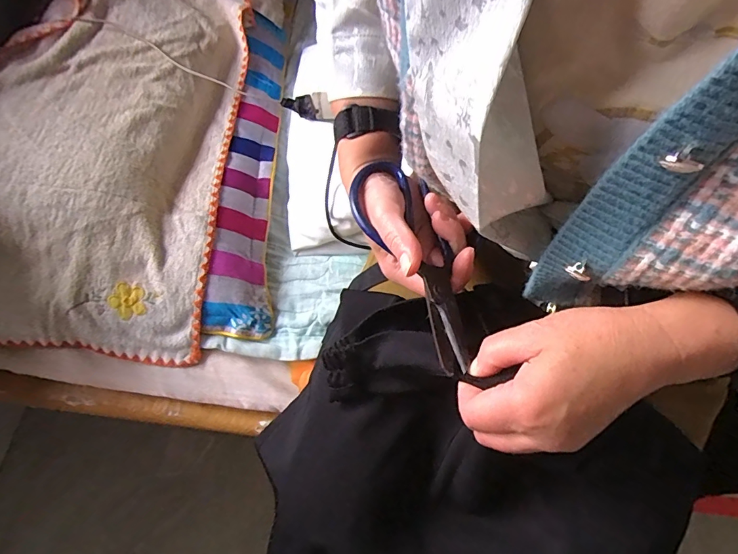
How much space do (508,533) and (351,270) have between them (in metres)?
0.350

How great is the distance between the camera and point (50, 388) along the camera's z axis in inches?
22.30

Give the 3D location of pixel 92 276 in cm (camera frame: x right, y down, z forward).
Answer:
(-32.2, -0.1, 52.2)

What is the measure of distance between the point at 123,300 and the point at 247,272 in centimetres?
14.5

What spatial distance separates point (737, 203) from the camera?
0.612 feet

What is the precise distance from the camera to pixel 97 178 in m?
0.526

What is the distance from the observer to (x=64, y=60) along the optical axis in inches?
22.93

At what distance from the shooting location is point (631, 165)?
0.193 m

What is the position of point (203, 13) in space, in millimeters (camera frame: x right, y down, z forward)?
(-250, -402, 668)

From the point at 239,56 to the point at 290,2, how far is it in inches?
7.89

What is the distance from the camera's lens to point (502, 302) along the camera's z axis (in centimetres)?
35.5

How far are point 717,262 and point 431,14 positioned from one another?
0.581 feet

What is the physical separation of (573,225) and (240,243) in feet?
1.425

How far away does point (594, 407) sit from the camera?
22.5 cm

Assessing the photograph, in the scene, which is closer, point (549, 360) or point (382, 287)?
point (549, 360)

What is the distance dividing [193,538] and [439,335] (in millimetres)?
807

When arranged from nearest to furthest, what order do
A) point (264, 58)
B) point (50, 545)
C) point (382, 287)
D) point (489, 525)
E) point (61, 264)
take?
1. point (489, 525)
2. point (382, 287)
3. point (61, 264)
4. point (264, 58)
5. point (50, 545)

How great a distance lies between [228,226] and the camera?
56.9 cm

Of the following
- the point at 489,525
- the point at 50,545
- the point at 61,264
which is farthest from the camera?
the point at 50,545

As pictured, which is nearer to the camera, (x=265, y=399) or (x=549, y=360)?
(x=549, y=360)

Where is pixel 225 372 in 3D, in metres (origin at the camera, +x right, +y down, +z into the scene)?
(-0.176, 0.118, 0.549)

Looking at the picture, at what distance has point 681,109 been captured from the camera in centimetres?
16.5

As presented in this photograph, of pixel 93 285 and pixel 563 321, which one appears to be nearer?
pixel 563 321
